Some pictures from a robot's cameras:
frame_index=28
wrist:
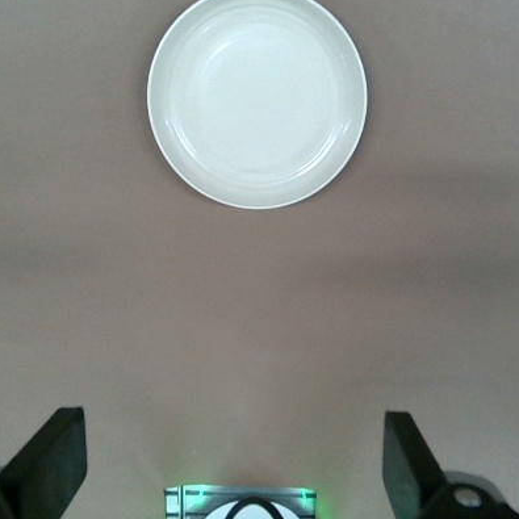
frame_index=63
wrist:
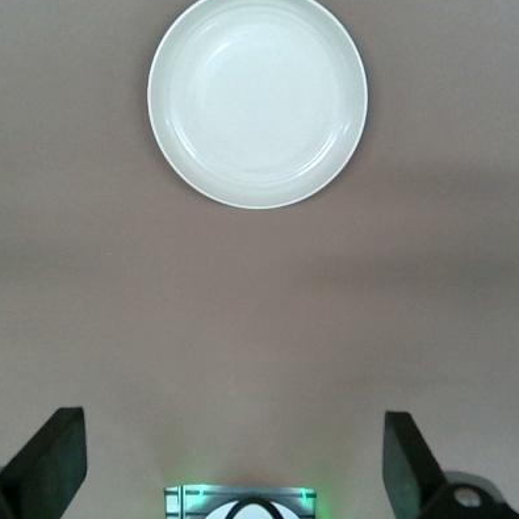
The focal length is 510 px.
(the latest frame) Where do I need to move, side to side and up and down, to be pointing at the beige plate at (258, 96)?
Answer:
Right: 0 mm and up: 154 mm
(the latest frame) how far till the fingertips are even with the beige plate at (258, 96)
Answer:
Approximately 329 mm
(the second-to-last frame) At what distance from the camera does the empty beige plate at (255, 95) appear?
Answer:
Approximately 472 mm
